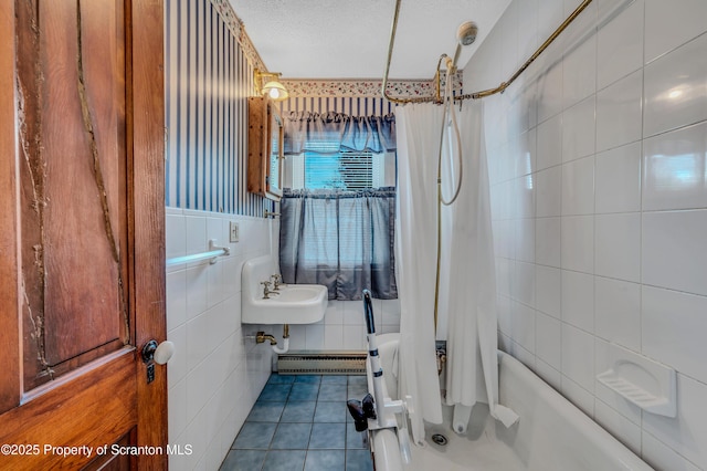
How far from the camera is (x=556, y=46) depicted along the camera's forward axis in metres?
1.16

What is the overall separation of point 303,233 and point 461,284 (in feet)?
4.39

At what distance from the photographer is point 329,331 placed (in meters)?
2.28

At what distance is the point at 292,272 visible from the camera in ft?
7.45

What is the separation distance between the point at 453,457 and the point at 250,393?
1234mm

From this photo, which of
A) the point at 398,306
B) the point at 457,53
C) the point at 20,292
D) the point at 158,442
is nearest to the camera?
the point at 20,292

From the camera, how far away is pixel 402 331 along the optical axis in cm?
135

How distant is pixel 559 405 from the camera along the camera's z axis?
1.04 m

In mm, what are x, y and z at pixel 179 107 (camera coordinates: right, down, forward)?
(-691, -507, 1102)

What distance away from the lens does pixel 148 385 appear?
2.30 feet

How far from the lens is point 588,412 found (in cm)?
99

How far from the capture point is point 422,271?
52.4 inches

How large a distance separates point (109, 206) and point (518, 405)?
1632mm

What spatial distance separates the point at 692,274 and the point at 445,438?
1.21m

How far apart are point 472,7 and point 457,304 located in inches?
63.6

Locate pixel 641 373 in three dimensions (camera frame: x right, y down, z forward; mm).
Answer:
(838, 400, 808)

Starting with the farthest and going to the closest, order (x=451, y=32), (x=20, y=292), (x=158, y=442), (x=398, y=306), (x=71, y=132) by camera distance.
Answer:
(x=398, y=306)
(x=451, y=32)
(x=158, y=442)
(x=71, y=132)
(x=20, y=292)

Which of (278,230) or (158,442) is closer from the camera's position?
(158,442)

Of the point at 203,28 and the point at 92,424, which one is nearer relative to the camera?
the point at 92,424

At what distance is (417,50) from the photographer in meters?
1.90

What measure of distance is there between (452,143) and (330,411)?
5.80 ft

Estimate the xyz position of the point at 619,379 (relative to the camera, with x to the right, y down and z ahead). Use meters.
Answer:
(0.83, 0.45, 0.87)

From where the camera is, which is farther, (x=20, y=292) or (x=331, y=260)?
(x=331, y=260)
